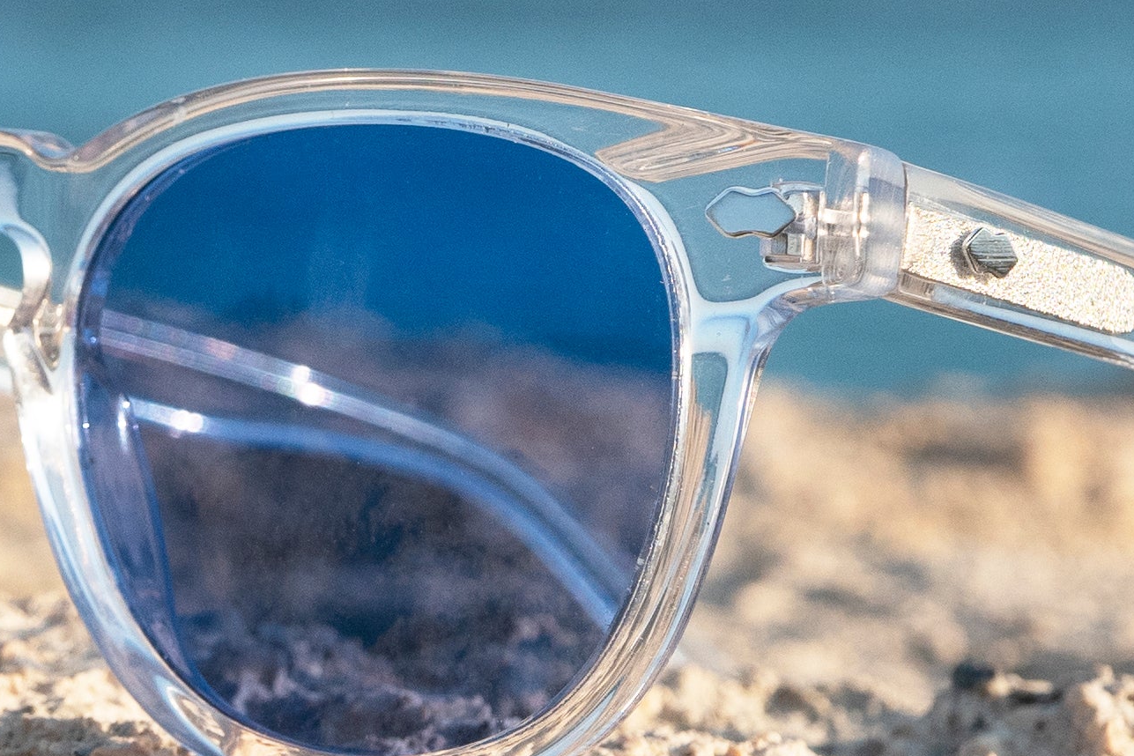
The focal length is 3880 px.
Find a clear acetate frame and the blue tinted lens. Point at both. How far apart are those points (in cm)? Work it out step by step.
Clear acetate frame: at (712, 262), depth ≈ 26.1 cm
Blue tinted lens: at (380, 427), depth ≈ 26.8 cm
Gap in the image plane ≈ 2.5 cm
Depth gap = 26.8 - 26.1 = 0.7 cm
Straight-line distance = √(gap in the image plane² + depth gap²) = √(2.5² + 0.7²) = 2.6 cm
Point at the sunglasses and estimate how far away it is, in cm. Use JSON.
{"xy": [222, 392], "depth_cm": 27.1}
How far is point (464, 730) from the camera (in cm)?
25.6
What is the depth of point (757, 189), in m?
0.260
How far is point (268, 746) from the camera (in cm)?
25.1
